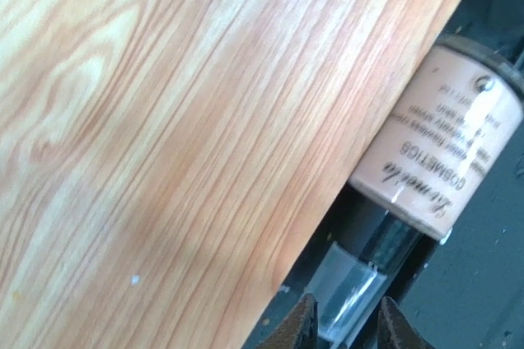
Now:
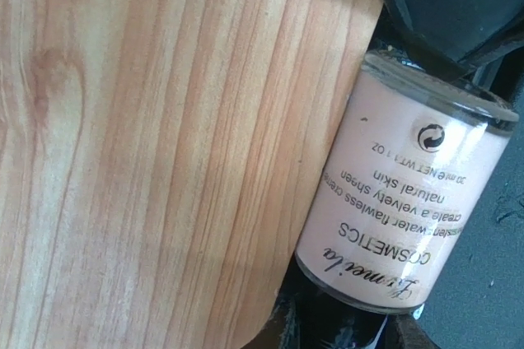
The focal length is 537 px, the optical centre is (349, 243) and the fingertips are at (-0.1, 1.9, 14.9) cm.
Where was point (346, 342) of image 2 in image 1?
[380, 258]
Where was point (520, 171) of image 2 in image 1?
out of view
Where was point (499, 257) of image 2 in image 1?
[514, 207]
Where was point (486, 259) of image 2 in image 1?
[504, 206]
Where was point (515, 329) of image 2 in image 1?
[513, 282]
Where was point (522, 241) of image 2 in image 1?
out of view
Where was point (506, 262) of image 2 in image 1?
[518, 214]
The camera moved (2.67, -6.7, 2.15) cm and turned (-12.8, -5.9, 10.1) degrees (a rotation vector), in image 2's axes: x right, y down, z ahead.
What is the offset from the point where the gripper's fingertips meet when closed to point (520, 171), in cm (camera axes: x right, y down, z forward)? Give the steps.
Match in image 1: out of view, so can't triangulate
Depth by eye: about 13.7 cm
Right of the camera = (x - centre x) * depth / focal length = (520 - 349) * 13.7 / 537 = 4.4 cm
Down from the camera = (y - centre y) * depth / focal length = (171 - 243) * 13.7 / 537 = -1.8 cm
Offset = (right, down, depth) - fingertips = (4.4, -1.8, 13.7) - (-0.1, 1.9, 14.9) = (4.5, -3.7, -1.2) cm
Between the fingers? no
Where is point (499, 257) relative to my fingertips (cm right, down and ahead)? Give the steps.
Match in image 1: (514, 207)
Lens distortion: small
With the camera's turn undone = (514, 207) rotated by (12.8, 5.9, -10.1) degrees = (565, 42)
Parallax in y = 42 - 257 = -215 px
Pixels from centre = 42 - 243 = -201 px
Depth = (focal length * move down - pixels from centre * move ahead) / parallax = (537 * (-6.7) - (-201) * 2.15) / (-215) = (-3597.9 - (-432.15)) / (-215) = -3165.75 / (-215) = 14.7 cm
Right of the camera = (x - centre x) * depth / focal length = (499 - 349) * 14.7 / 537 = 4.1 cm
Down from the camera = (y - centre y) * depth / focal length = (257 - 243) * 14.7 / 537 = 0.4 cm
Offset = (right, down, depth) - fingertips = (4.1, 0.4, 14.7) - (-0.1, 1.9, 14.9) = (4.2, -1.5, -0.2) cm
Between the fingers? maybe
